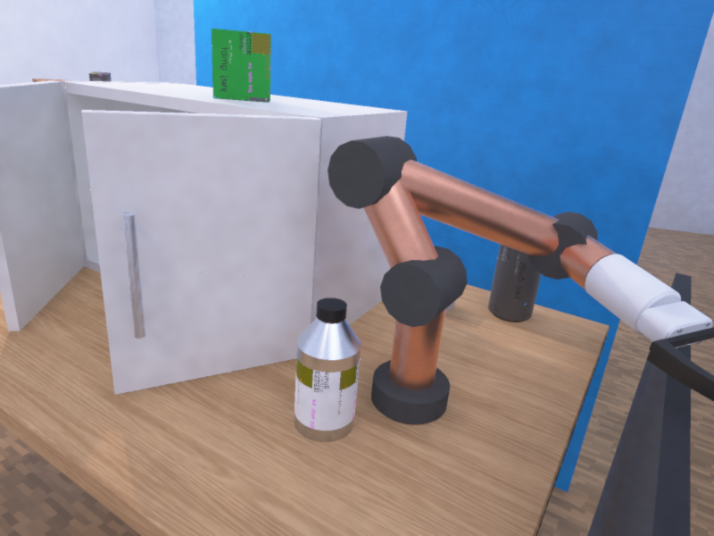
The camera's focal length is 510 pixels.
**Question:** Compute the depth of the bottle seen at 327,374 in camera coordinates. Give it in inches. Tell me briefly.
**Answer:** Maybe 19.3in.

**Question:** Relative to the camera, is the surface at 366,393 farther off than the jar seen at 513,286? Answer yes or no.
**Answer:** No.

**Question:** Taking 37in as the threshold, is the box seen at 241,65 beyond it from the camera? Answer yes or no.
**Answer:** No.

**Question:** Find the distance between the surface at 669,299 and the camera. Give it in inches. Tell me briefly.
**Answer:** About 19.4in.

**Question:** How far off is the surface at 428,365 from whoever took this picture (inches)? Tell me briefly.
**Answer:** 21.7in, roughly.

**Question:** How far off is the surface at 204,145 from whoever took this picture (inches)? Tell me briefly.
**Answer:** Its depth is about 20.0in.

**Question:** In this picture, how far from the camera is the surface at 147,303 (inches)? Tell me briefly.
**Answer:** Depth: 21.3in.

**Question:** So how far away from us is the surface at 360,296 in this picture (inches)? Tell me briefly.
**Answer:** 30.2in or so.

